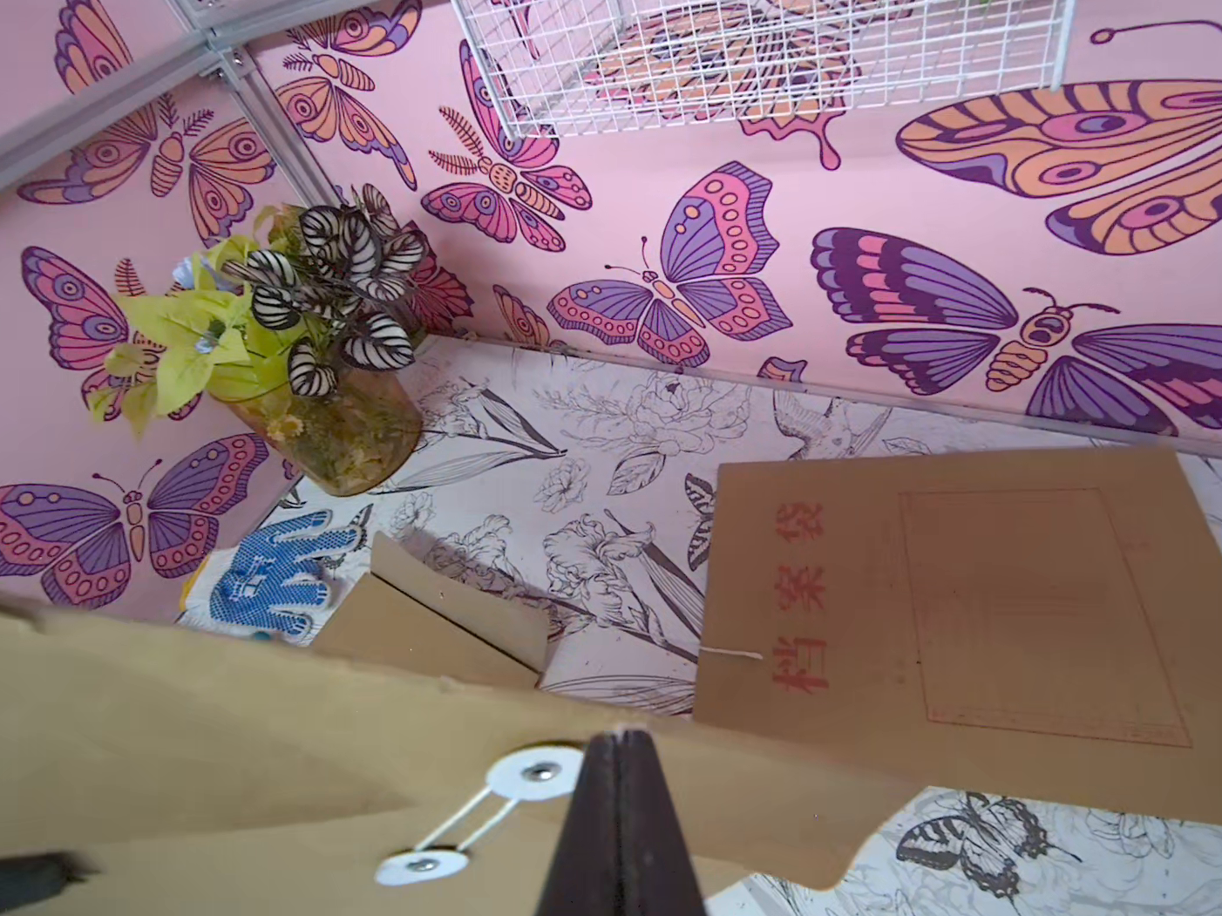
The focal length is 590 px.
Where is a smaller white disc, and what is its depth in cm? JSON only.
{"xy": [414, 867], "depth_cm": 15.8}
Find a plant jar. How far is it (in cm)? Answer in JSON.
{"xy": [349, 435], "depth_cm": 65.3}
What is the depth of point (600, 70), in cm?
48.7
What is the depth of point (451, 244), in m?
0.744
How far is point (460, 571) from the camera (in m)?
0.577
